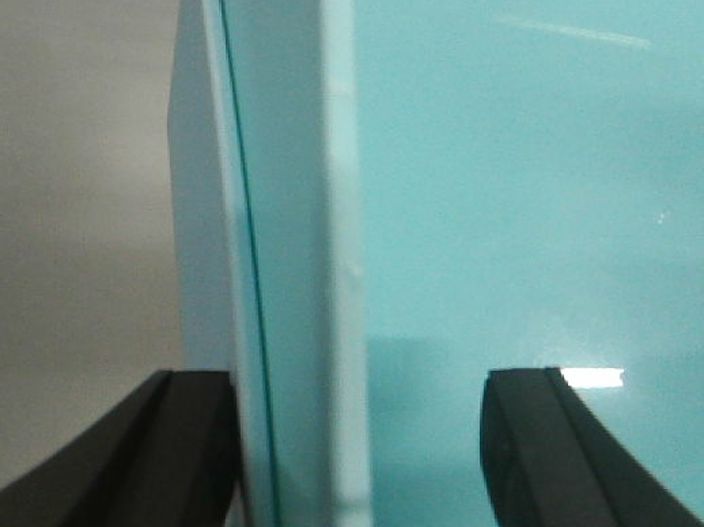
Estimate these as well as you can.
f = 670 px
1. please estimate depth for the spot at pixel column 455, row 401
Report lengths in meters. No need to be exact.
roughly 0.18 meters
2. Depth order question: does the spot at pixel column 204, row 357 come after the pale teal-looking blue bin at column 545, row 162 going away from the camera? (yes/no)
no
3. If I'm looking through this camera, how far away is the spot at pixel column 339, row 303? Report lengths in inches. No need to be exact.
roughly 3 inches
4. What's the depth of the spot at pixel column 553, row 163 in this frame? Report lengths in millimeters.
roughly 209 millimeters
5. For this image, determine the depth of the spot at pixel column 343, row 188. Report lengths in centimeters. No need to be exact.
roughly 7 centimeters
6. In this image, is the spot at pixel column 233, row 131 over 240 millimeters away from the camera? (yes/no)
no
